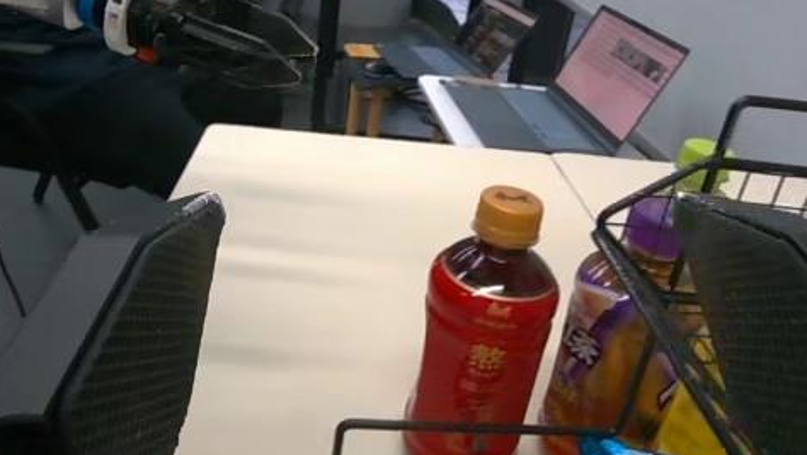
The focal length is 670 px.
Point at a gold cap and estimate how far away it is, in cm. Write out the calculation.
Location: (509, 212)
Edge pixels: (476, 210), (540, 223)
Apparent size = √((540 - 476)² + (223 - 210)²) = 65 px
True size ≈ 2.9 cm
Distance = focal length × true size / apparent size = 670 × 2.9 / 65 = 29.9 cm
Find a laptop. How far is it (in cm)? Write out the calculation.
Location: (620, 67)
Edge pixels: (481, 140), (681, 46)
Apparent size = √((681 - 481)² + (140 - 46)²) = 221 px
True size ≈ 41.0 cm
Distance = focal length × true size / apparent size = 670 × 41.0 / 221 = 124.3 cm
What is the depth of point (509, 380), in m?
0.316
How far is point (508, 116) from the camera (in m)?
1.291
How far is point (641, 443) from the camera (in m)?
0.332
